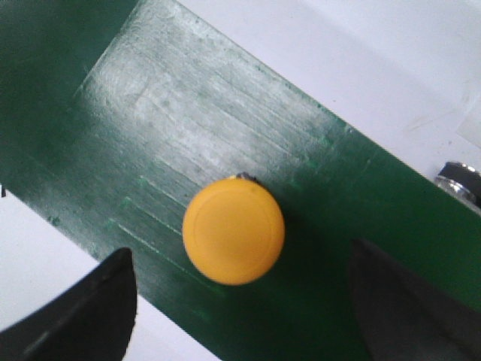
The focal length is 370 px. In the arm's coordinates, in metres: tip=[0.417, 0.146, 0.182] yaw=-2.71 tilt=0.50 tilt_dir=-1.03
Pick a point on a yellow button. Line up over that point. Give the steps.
Yellow button: at (233, 229)
Where the gripper would land: (249, 262)
Offset right in the picture ≈ -0.005 m
Offset up in the picture ≈ 0.012 m
Picture right, in the arm's axes = (cos(yaw), sin(yaw)) = (cos(-2.71), sin(-2.71)) = (-0.908, -0.418)
Picture up, in the arm's axes = (-sin(yaw), cos(yaw)) = (0.418, -0.908)
Move = offset right * picture right + offset up * picture up = -0.005 * (-0.908, -0.418) + 0.012 * (0.418, -0.908) = (0.010, -0.009) m
Goal = tip + move = (0.417, 0.146) + (0.010, -0.009) = (0.427, 0.137) m
Length of the move = sqrt(0.010^2 + (-0.009)^2) = 0.013 m
Already lined up (within 0.02 m)? 0.013 < 0.02, so yes
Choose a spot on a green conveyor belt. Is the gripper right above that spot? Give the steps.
Green conveyor belt: at (132, 105)
Where the gripper would land: (249, 262)
Offset right in the picture ≈ -0.064 m
Offset up in the picture ≈ 0.081 m
Picture right, in the arm's axes = (cos(yaw), sin(yaw)) = (cos(-2.71), sin(-2.71)) = (-0.908, -0.418)
Picture up, in the arm's axes = (-sin(yaw), cos(yaw)) = (0.418, -0.908)
Move = offset right * picture right + offset up * picture up = -0.064 * (-0.908, -0.418) + 0.081 * (0.418, -0.908) = (0.092, -0.047) m
Goal = tip + move = (0.417, 0.146) + (0.092, -0.047) = (0.509, 0.099) m
Length of the move = sqrt(0.092^2 + (-0.047)^2) = 0.103 m
Lined up (within 0.02 m)? 0.103 >= 0.02, so no
